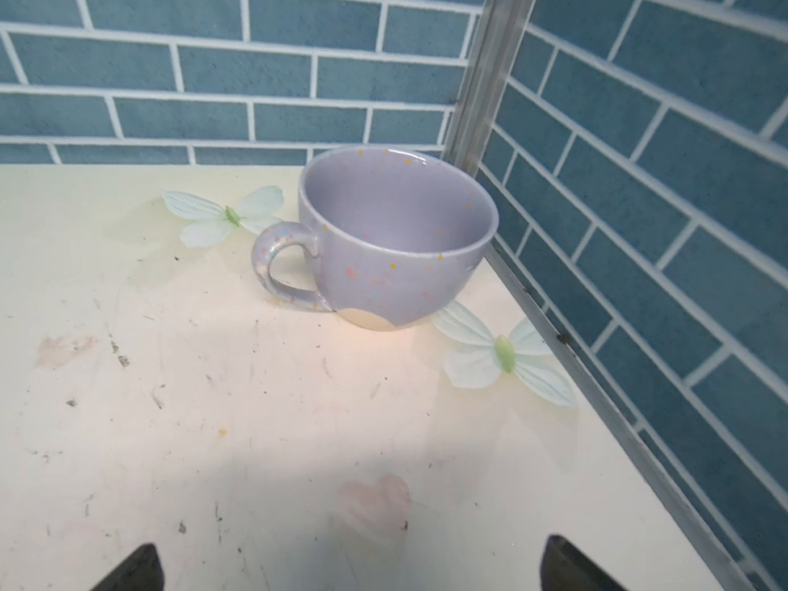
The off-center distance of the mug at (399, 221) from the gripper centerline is 44 mm right.
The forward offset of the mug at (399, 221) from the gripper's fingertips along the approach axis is 233 mm.
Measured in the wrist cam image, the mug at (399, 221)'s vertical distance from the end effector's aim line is 32 mm up.
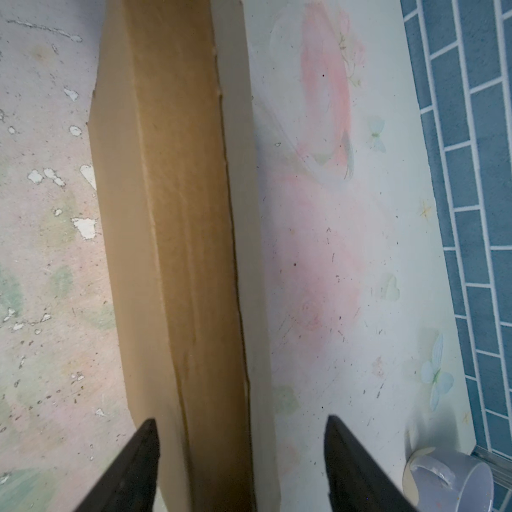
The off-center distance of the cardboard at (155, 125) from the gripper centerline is 21 mm left.
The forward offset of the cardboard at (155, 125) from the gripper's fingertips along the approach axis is 26 mm.
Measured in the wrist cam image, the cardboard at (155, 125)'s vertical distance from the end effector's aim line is 85 mm up.
